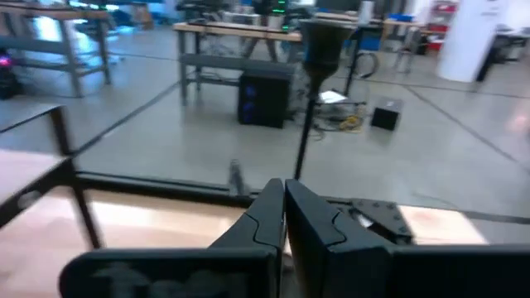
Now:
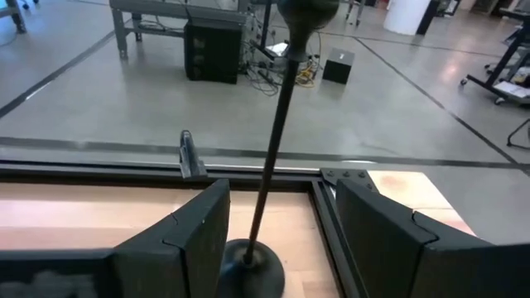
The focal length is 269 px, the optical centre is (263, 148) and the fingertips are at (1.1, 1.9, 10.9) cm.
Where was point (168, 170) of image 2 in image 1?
[219, 190]
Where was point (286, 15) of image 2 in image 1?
[307, 69]
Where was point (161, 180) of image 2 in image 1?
[212, 198]
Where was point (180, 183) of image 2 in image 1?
[227, 201]
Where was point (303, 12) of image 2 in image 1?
[317, 68]
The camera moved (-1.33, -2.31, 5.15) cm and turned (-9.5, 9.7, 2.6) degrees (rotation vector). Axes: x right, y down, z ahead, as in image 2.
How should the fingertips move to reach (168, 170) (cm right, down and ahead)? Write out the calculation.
Same point in image 1: (219, 190)
Lens distortion: small
Corrected for the turn = (219, 190) rotated by (9.5, -9.7, -2.6) degrees = (172, 149)
Disparity in y = 149 - 170 = -21 px
Pixels from centre = 149 - 148 = 1 px
Depth = (focal length * move down - pixels from centre * move ahead) / disparity = (269 * (-2.31) - 1 * 5.15) / (-21) = (-621.39 - 5.15) / (-21) = -626.54 / (-21) = 29.8 cm
Right of the camera = (x - centre x) * depth / focal length = (168 - 263) * 29.8 / 269 = -10.5 cm
Down from the camera = (y - centre y) * depth / focal length = (170 - 148) * 29.8 / 269 = 2.4 cm
From the fingertips = (right, down, depth) - fingertips = (-10.5, 2.4, 29.8) - (1.1, 1.9, 10.9) = (-11.6, 0.5, 18.9) cm
Between the fingers? no
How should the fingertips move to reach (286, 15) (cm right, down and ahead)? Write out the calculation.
Same point in image 1: (307, 69)
Lens distortion: small
Corrected for the turn = (307, 69) rotated by (9.5, -9.7, -2.6) degrees = (257, 18)
Disparity in x = 257 - 286 = -29 px
Pixels from centre = 257 - 263 = -6 px
Depth = (focal length * move right - pixels from centre * move ahead) / disparity = (269 * (-1.33) - (-6) * 5.15) / (-29) = (-357.77 - (-30.9)) / (-29) = -326.87 / (-29) = 11.3 cm
Right of the camera = (x - centre x) * depth / focal length = (286 - 263) * 11.3 / 269 = 1.0 cm
Down from the camera = (y - centre y) * depth / focal length = (15 - 148) * 11.3 / 269 = -5.6 cm
From the fingertips = (right, down, depth) - fingertips = (1.0, -5.6, 11.3) - (1.1, 1.9, 10.9) = (-0.1, -7.5, 0.4) cm
Between the fingers? no
